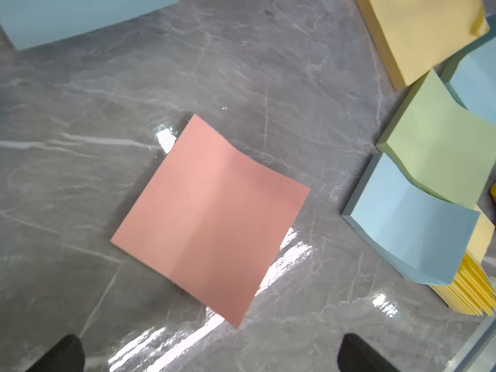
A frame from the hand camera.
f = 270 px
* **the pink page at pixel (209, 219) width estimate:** 0.075 m
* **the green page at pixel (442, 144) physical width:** 0.078 m
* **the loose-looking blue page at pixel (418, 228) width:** 0.054 m
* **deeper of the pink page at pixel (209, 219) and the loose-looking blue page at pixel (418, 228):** The loose-looking blue page
